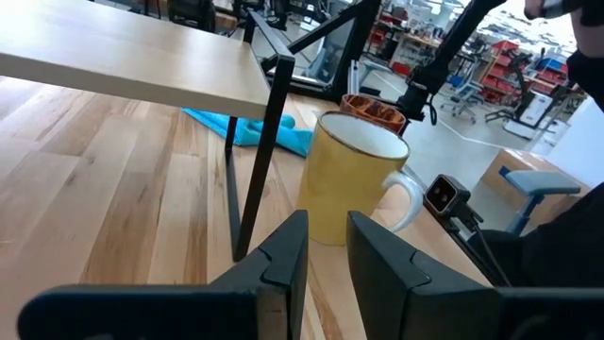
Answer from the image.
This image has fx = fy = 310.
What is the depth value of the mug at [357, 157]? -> 26.6 centimeters
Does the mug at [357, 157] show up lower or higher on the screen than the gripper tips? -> higher
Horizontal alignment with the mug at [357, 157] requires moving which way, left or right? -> right
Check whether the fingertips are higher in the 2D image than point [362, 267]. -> yes
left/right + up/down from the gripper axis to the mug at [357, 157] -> right 3.5 centimeters, then down 2.3 centimeters
